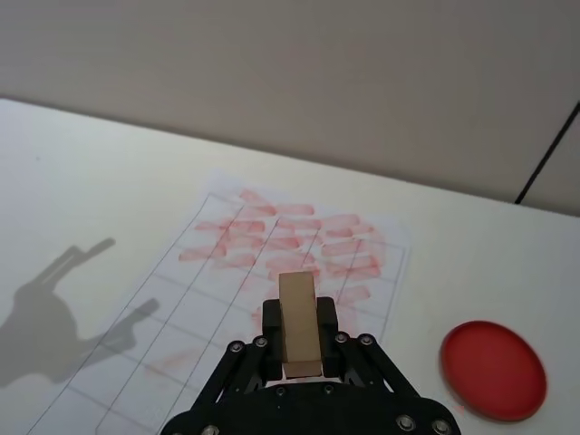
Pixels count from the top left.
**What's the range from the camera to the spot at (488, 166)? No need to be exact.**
Estimated at 342 mm.

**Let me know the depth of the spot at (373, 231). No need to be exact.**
It's 317 mm away.

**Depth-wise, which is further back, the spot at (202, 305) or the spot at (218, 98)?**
The spot at (218, 98) is further.

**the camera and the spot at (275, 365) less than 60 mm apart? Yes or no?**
No.

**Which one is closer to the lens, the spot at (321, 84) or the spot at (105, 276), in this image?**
The spot at (105, 276) is nearer the lens.

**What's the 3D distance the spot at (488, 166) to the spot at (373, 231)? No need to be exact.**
Looks like 135 mm.

